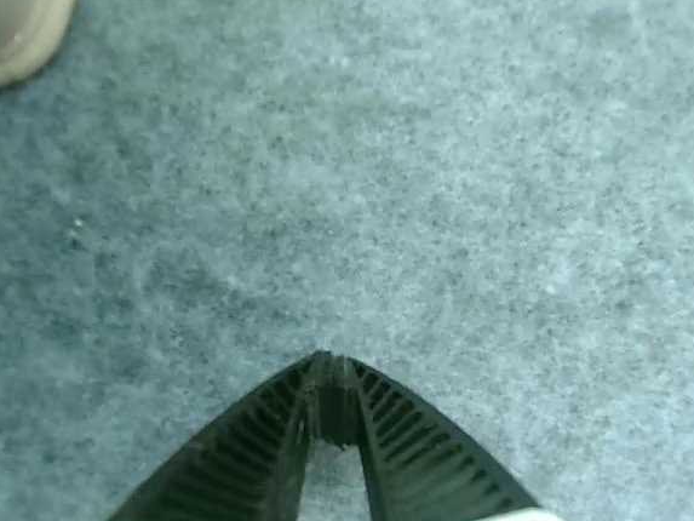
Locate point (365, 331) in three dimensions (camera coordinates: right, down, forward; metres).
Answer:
(0.004, 0.017, 0.128)

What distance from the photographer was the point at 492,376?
0.424 ft

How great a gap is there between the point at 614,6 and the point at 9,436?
17.4cm

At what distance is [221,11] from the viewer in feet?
0.421

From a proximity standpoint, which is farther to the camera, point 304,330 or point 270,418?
point 304,330

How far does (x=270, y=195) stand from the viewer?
5.02 inches

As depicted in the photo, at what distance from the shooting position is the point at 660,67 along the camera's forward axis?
0.446ft

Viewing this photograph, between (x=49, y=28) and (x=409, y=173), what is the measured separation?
0.084m

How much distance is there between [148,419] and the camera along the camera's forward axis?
4.84 inches

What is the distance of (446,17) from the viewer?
13.2 cm

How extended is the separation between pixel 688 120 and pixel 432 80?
6.7cm

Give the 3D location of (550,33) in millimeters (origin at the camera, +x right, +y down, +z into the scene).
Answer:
(51, -56, 134)

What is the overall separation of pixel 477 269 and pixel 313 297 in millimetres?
40

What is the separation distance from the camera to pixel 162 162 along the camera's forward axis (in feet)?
0.414

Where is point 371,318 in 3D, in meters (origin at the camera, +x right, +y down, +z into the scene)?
(0.006, 0.014, 0.128)

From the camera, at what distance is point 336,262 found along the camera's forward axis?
12.8 centimetres

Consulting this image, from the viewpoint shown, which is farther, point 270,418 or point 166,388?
point 166,388

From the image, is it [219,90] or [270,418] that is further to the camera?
[219,90]

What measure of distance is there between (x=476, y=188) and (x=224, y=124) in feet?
0.201

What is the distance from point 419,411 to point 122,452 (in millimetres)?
67

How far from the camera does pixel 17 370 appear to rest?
0.121m
